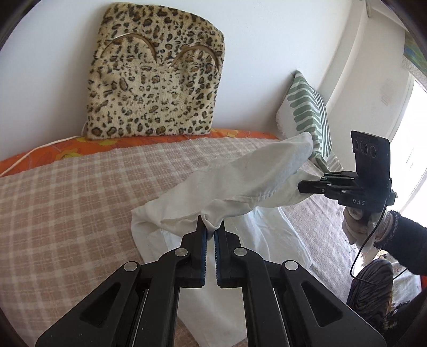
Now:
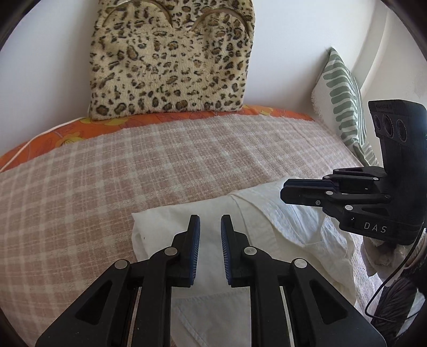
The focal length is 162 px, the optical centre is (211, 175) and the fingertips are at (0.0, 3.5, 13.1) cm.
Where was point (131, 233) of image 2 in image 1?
[129, 224]
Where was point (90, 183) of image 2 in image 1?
[93, 189]
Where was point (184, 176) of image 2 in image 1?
[165, 186]
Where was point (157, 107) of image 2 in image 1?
[141, 131]
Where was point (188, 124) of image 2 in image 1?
[166, 147]
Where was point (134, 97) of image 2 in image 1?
[123, 122]
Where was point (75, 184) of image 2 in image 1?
[80, 190]
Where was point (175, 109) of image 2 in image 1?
[155, 134]
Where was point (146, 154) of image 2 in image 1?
[135, 169]
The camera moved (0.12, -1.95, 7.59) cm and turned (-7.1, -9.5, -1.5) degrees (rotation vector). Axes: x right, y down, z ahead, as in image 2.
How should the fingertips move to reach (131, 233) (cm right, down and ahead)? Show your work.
In image 1: (129, 224)
Lens distortion: large, but it mostly cancels out here
Without the rotation = (129, 224) rotated by (7.1, 9.5, 1.5) degrees = (161, 199)
Parallax in y = 199 − 233 = -34 px
Pixels from centre = 199 − 175 = 24 px
Depth = (focal length × move down − pixels from centre × move ahead) / parallax = (162 × (-1.95) − 24 × 7.59) / (-34) = (-315.9 − 182.16) / (-34) = -498.06 / (-34) = 14.6 cm
Right of the camera ≈ -8.3 cm
Down from the camera ≈ 6.0 cm
From the fingertips = (right, down, depth) − fingertips = (-8.3, 6.0, 14.6) − (0.0, 3.5, 13.1) = (-8.3, 2.5, 1.5) cm
Between the fingers? no
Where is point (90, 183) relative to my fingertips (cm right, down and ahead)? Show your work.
In image 1: (93, 189)
Lens distortion: large, but it mostly cancels out here
Without the rotation = (93, 189) rotated by (7.1, 9.5, 1.5) degrees = (130, 166)
Parallax in x = 130 − 90 = 40 px
Pixels from centre = 130 − 211 = -81 px
Depth = (focal length × move right − pixels from centre × move ahead) / parallax = (162 × 0.12 − (-81) × 7.59) / 40 = (19.44 − (-614.79)) / 40 = 634.23 / 40 = 15.9 cm
Right of the camera ≈ -14.9 cm
Down from the camera ≈ 0.9 cm
From the fingertips = (right, down, depth) − fingertips = (-14.9, 0.9, 15.9) − (0.0, 3.5, 13.1) = (-14.9, -2.6, 2.8) cm
Between the fingers? no
